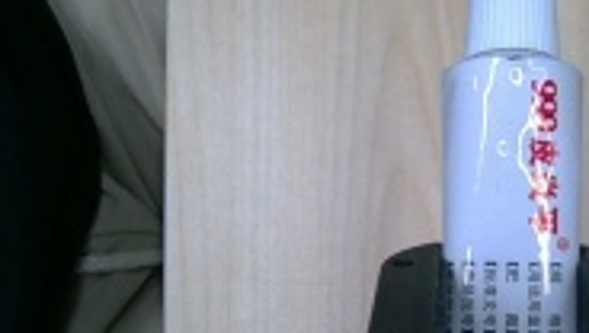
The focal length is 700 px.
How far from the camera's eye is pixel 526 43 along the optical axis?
10.6cm

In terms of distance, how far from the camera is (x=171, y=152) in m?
0.214

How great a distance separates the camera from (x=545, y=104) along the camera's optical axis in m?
0.099

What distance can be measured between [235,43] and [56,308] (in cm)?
14.1

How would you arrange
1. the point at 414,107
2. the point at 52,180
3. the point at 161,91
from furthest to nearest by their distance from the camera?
the point at 161,91
the point at 52,180
the point at 414,107

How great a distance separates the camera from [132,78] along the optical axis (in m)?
0.335

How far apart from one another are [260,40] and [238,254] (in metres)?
0.065

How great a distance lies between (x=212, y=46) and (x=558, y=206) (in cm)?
14.7

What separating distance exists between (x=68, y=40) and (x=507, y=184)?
0.279 m

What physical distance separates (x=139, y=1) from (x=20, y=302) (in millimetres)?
138

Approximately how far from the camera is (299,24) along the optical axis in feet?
0.716

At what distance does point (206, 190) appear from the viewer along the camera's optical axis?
0.208 m

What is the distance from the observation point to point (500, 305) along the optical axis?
0.090 meters

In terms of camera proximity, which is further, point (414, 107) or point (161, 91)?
point (161, 91)

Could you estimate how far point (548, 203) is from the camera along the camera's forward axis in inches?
3.72

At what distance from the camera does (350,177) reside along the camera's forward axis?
0.653ft

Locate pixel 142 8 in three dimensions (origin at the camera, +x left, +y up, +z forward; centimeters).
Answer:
(6.3, 6.8, 33.3)

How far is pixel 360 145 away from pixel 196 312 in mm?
65

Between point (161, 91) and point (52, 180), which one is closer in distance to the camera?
point (52, 180)

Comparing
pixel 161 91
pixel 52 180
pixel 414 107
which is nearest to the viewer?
pixel 414 107

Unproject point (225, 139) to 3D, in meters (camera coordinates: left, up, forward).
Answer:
(0.019, 0.007, 0.212)

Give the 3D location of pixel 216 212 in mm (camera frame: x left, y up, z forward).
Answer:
(21, -14, 205)

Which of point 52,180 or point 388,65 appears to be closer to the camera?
point 388,65
